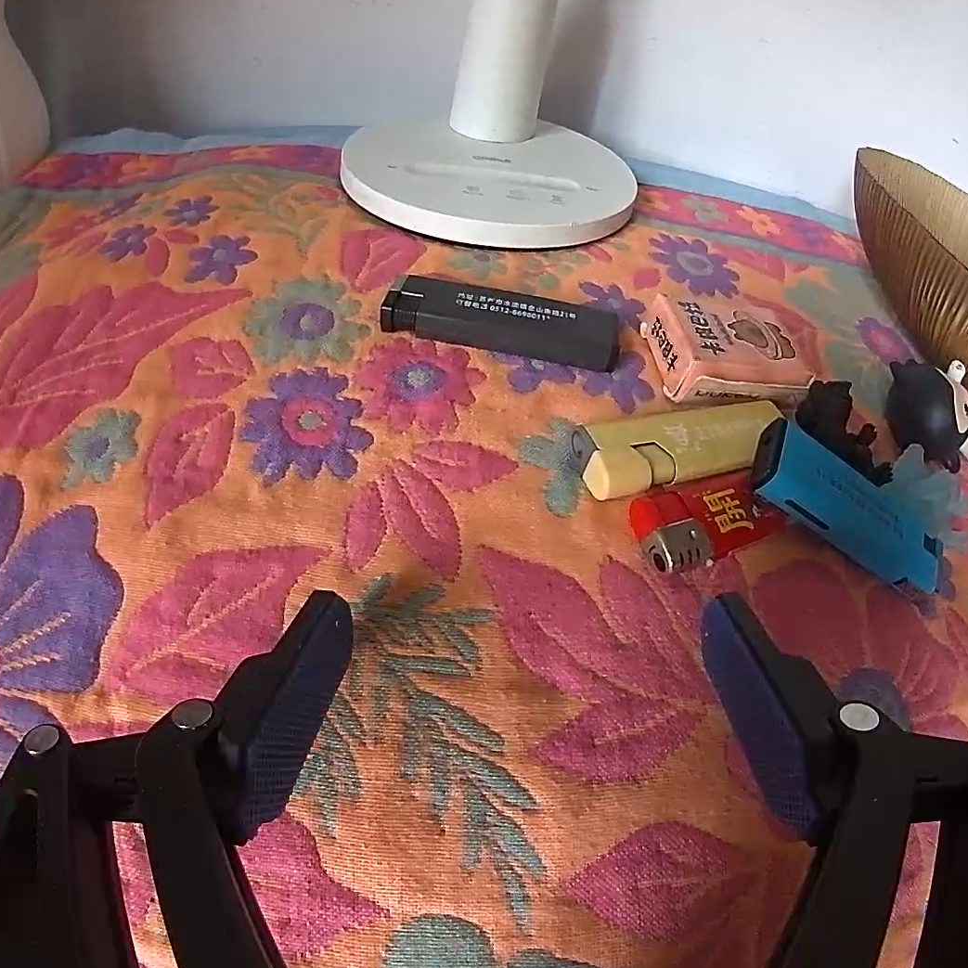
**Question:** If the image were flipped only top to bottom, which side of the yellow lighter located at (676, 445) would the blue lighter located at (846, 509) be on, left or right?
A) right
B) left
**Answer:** A) right

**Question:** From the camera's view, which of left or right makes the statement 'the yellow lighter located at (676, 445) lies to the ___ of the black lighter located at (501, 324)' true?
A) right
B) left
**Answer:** A) right

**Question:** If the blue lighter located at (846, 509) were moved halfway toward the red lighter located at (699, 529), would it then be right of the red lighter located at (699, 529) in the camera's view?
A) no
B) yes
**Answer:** B) yes

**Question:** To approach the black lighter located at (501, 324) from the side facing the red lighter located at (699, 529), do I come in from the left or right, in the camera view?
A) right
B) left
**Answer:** A) right

